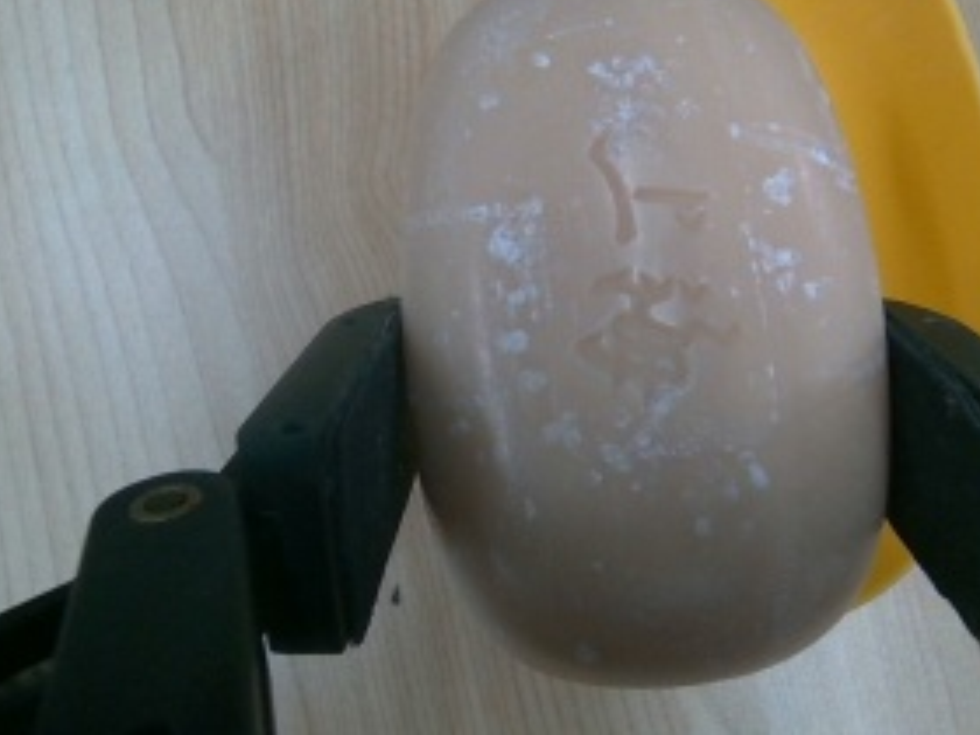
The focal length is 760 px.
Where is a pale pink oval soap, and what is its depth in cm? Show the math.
Pixel: (645, 351)
Edges: (406, 343), (880, 303)
Span in the image = √((880 - 406)² + (343 - 303)²) = 476 px
Actual span ≈ 5.1 cm
Distance = focal length × actual span / span in the image = 760 × 5.1 / 476 = 8.1 cm
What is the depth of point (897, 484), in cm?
8.6
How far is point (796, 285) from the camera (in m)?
0.076
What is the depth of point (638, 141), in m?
0.076
